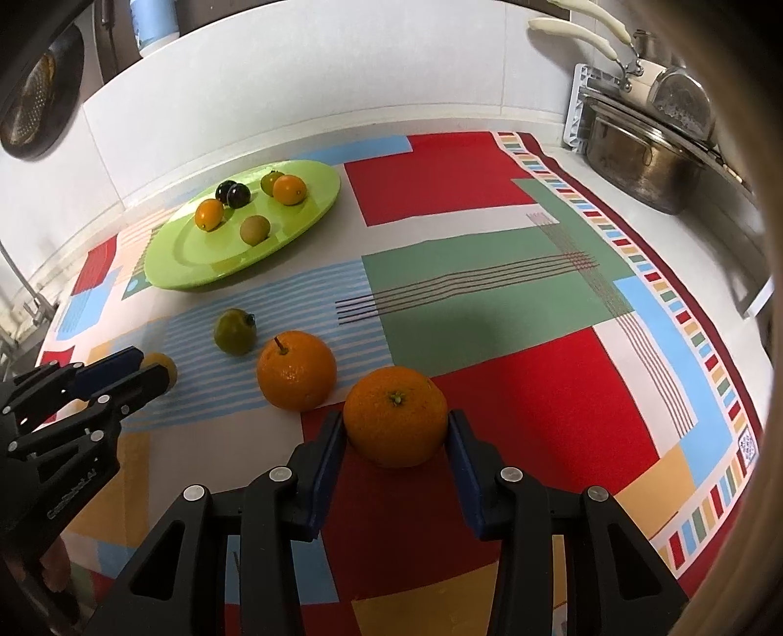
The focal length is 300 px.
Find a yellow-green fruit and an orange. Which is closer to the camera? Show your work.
Yellow-green fruit: pixel (254, 230), depth ≈ 21.6 cm
Orange: pixel (395, 414), depth ≈ 10.1 cm
Depths: 10.1 < 21.6
Closer: orange
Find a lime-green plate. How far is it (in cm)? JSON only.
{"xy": [186, 257], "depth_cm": 23.4}
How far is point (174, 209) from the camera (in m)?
0.295
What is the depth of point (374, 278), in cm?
20.3
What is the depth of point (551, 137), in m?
0.371
